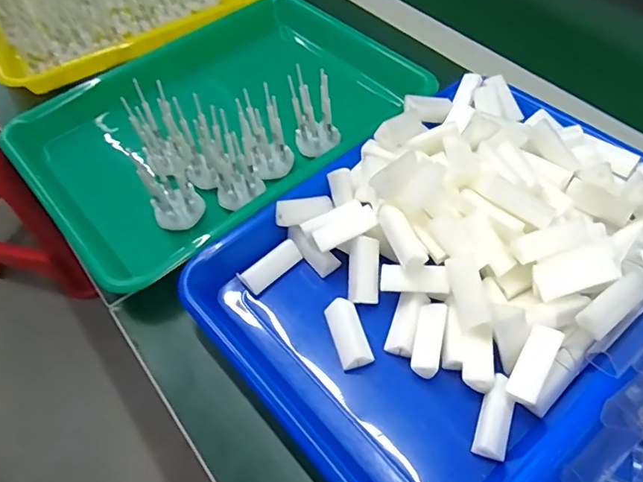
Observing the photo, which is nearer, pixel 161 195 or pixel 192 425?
pixel 161 195

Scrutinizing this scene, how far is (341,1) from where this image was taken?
0.601 meters

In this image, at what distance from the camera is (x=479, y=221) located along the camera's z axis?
0.332m

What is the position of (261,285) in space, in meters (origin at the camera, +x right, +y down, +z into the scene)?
(-0.042, 0.033, 0.364)

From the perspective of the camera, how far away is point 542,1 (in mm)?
1595

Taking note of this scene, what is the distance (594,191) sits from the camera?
350 millimetres

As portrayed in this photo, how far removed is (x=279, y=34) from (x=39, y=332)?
927 mm

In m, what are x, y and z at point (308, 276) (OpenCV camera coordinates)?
(-0.009, 0.026, 0.367)

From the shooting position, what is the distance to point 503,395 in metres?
0.284

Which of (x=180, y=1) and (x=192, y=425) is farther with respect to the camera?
(x=192, y=425)

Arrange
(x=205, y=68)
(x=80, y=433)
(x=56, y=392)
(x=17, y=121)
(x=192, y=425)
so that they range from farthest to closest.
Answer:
(x=56, y=392) > (x=80, y=433) > (x=192, y=425) > (x=205, y=68) > (x=17, y=121)

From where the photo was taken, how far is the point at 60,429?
95.1 cm

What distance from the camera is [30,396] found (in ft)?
3.515

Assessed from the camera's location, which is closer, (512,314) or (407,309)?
(512,314)

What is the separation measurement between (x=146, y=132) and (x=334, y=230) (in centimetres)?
17.5

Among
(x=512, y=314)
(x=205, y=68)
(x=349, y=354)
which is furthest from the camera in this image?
(x=205, y=68)

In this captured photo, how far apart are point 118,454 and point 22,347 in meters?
0.355

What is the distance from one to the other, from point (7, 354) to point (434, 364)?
1.125m

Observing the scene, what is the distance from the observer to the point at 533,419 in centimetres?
28.7

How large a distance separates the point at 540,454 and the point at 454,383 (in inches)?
2.66

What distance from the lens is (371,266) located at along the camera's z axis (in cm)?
34.6

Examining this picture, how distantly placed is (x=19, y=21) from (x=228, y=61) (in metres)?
0.228

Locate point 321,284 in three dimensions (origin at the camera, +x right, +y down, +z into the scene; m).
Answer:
(0.001, 0.032, 0.363)
